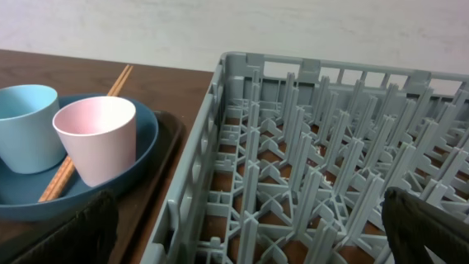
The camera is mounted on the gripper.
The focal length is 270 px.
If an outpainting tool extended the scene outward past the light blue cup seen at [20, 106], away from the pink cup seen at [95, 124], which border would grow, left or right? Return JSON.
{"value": "left"}

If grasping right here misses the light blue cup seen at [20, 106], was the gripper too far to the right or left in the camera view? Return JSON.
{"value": "right"}

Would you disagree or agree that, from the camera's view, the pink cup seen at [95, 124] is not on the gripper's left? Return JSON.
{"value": "disagree"}

